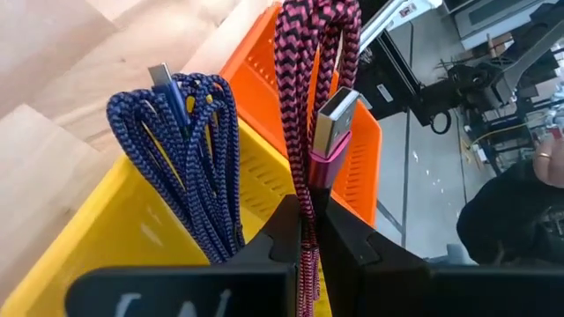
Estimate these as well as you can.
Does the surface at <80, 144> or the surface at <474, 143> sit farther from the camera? the surface at <474, 143>
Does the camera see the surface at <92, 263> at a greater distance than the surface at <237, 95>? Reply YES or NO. NO
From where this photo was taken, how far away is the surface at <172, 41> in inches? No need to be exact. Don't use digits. nine inches
